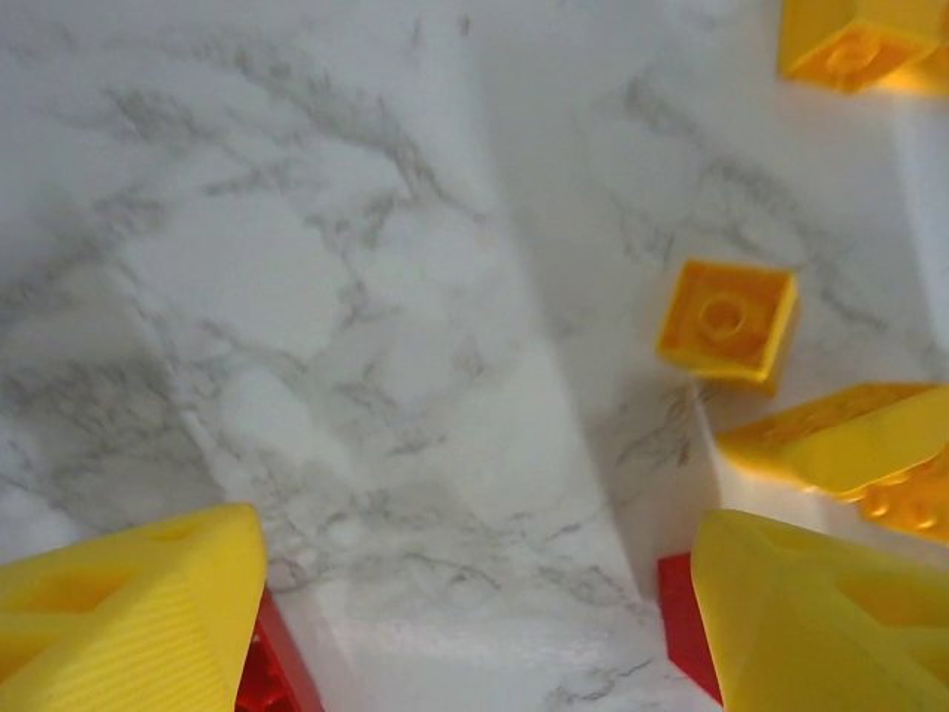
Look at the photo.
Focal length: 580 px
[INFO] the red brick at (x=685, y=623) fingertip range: 4 inches
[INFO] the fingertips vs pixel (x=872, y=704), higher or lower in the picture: higher
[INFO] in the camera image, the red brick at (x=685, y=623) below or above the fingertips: below
